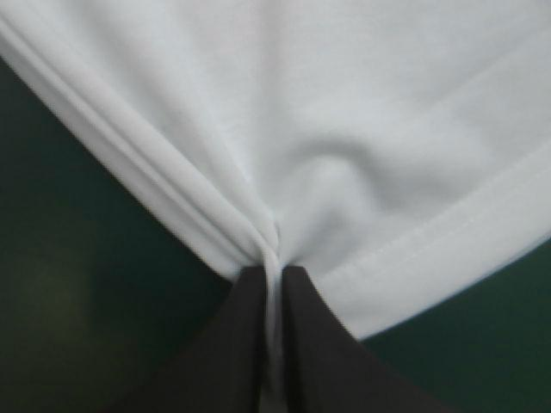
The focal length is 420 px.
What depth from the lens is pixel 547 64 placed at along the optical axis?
0.382 ft

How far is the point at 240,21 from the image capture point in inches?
4.30

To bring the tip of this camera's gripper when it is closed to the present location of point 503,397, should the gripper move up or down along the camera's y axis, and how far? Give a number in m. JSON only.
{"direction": "down", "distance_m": 0.030}

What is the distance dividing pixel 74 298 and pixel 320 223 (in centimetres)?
6.9

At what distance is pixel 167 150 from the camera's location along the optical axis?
0.109 metres

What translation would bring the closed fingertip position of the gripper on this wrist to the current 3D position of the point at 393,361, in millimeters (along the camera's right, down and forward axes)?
(33, 19, 2)

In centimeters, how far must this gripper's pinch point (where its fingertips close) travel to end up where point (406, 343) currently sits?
3.8

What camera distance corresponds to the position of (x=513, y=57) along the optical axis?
11.7 centimetres

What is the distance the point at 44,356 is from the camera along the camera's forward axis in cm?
11.7

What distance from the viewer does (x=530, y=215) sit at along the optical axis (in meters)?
0.118

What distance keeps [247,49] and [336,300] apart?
71 mm

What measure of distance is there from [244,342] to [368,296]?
0.157 ft

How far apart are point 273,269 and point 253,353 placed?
0.109 feet

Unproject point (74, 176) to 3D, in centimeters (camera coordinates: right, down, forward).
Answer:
(-5.1, -0.2, 11.2)

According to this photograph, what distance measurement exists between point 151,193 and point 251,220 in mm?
27

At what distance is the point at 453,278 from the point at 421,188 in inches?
1.02

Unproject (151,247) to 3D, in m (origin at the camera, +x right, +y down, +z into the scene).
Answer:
(-0.032, 0.017, 0.115)

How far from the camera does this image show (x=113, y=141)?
0.353 ft

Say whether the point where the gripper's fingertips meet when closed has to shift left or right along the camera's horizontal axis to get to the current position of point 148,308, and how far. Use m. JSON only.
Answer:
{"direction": "left", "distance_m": 0.035}

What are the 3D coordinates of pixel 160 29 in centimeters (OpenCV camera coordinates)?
(-2.8, -3.9, 10.7)

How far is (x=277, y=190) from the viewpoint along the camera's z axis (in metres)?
0.113

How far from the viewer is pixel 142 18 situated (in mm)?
106
